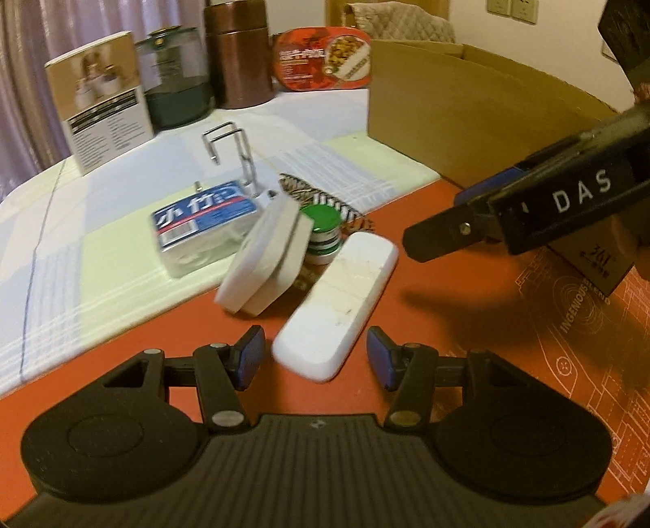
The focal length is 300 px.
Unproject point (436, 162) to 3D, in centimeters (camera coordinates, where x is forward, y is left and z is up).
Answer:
(29.2, -12.6, 10.1)

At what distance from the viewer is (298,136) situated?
362 mm

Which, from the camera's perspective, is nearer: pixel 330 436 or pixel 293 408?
pixel 330 436

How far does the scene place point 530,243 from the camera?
74 millimetres

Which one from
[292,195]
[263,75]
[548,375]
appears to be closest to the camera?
[548,375]

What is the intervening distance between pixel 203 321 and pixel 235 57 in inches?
16.58

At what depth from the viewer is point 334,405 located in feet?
0.476

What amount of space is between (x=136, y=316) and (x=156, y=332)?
0.072 feet

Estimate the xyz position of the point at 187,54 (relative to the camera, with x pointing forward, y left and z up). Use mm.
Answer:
(355, 197, 311)

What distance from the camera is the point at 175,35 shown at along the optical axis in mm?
319

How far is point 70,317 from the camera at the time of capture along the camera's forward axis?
0.177 m

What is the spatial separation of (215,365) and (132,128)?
42.4 cm

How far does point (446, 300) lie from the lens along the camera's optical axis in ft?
0.624

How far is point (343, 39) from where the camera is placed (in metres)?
0.458

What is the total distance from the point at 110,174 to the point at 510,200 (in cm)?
42.4

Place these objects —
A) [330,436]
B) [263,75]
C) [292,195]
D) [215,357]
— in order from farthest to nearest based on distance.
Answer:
[263,75], [292,195], [215,357], [330,436]

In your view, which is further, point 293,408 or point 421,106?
point 421,106

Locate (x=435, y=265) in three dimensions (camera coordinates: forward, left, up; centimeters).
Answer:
(21.2, -8.7, -0.5)

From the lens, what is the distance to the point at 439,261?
0.705ft

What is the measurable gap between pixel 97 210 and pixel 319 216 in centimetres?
25.5

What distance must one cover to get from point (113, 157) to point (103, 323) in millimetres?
303

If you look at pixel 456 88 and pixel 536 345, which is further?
pixel 456 88

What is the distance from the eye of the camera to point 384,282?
0.194 metres
